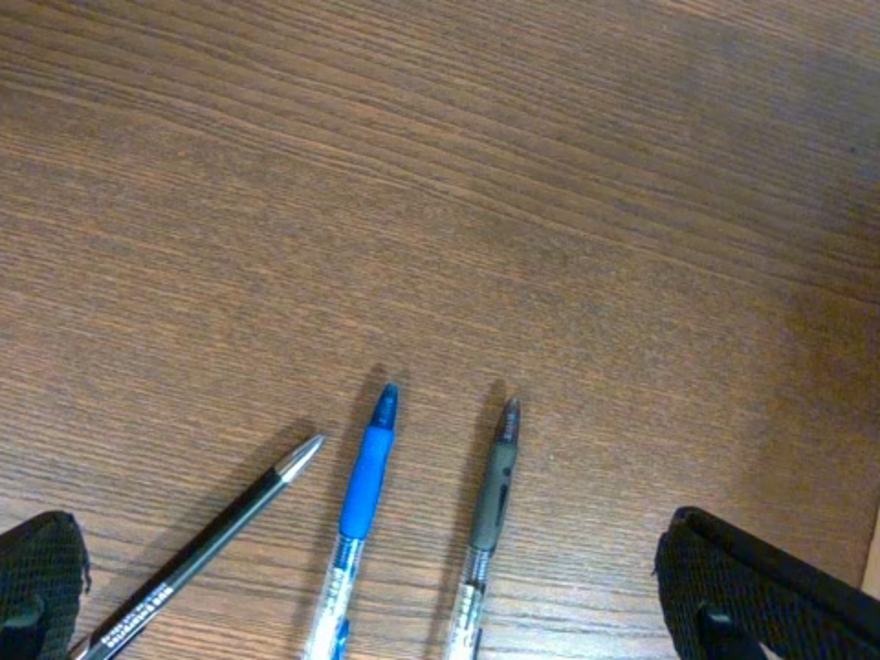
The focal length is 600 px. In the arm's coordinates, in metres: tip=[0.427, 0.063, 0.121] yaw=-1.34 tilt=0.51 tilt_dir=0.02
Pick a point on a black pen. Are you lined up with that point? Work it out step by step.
Black pen: pixel (156, 587)
Where the gripper would land: (338, 434)
Offset right in the picture ≈ -0.064 m
Offset up in the picture ≈ -0.053 m
Picture right, in the arm's axes = (cos(yaw), sin(yaw)) = (cos(-1.34), sin(-1.34)) = (0.229, -0.973)
Picture up, in the arm's axes = (-sin(yaw), cos(yaw)) = (0.973, 0.229)
Move = offset right * picture right + offset up * picture up = -0.064 * (0.229, -0.973) + (-0.053) * (0.973, 0.229) = (-0.066, 0.050) m
New position = tip + move = (0.427, 0.063) + (-0.066, 0.050) = (0.361, 0.113) m
Distance to move = sqrt((-0.066)^2 + 0.050^2) = 0.083 m
Lined up (within 0.02 m)? 0.083 >= 0.02, so no
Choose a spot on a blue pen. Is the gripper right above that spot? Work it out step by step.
Blue pen: pixel (332, 626)
Where the gripper would land: (338, 434)
Offset right in the picture ≈ -0.002 m
Offset up in the picture ≈ -0.069 m
Picture right, in the arm's axes = (cos(yaw), sin(yaw)) = (cos(-1.34), sin(-1.34)) = (0.229, -0.973)
Picture up, in the arm's axes = (-sin(yaw), cos(yaw)) = (0.973, 0.229)
Move = offset right * picture right + offset up * picture up = -0.002 * (0.229, -0.973) + (-0.069) * (0.973, 0.229) = (-0.068, -0.014) m
New position = tip + move = (0.427, 0.063) + (-0.068, -0.014) = (0.359, 0.049) m
Distance to move = sqrt((-0.068)^2 + (-0.014)^2) = 0.069 m
Lined up (within 0.02 m)? 0.069 >= 0.02, so no
